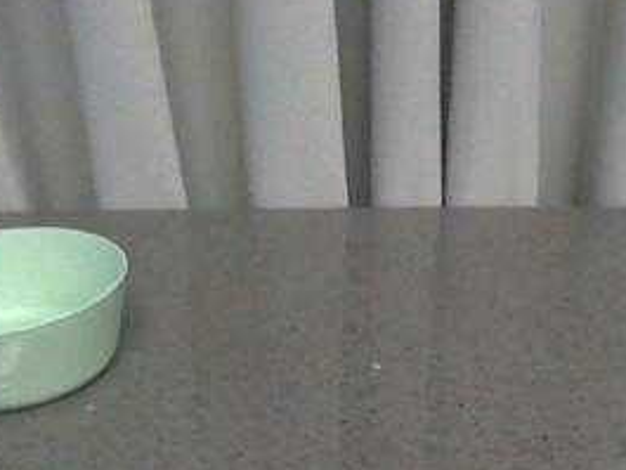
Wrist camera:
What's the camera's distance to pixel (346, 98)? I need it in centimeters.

64.1 cm

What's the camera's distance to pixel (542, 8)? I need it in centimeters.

60.0 cm

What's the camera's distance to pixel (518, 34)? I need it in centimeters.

59.6 cm

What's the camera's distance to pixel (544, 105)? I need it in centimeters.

63.2 cm

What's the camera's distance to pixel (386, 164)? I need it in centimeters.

63.6 cm

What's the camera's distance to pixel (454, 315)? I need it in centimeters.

49.0 cm

